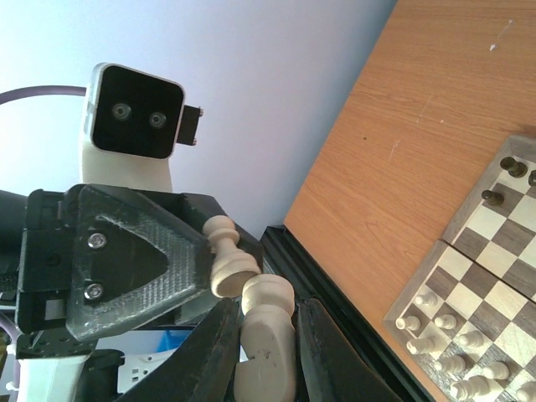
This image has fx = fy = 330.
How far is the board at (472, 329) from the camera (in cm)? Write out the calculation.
True size ≈ 13.9 cm
Opposite edges: (436, 383), (504, 283)
Size in the image = √((504 − 436)² + (383 − 283)²) = 121 px
Depth = focal length × true size / size in the image = 330 × 13.9 / 121 = 37.9 cm
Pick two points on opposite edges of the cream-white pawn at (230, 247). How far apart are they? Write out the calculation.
True size ≈ 2.8 cm
Opposite edges: (226, 216), (238, 296)
Size in the image = √((238 − 226)² + (296 − 216)²) = 81 px
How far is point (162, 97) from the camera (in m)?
0.168
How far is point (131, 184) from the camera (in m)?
0.171
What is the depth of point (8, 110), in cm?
48.2
